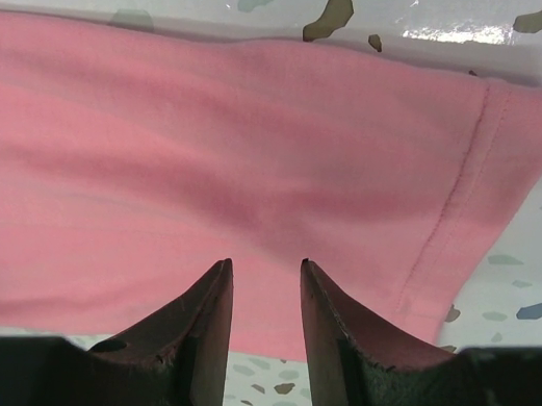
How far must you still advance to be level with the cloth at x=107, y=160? 5.3 cm in the pointing direction.
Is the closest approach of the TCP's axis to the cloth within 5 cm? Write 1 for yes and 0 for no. 0
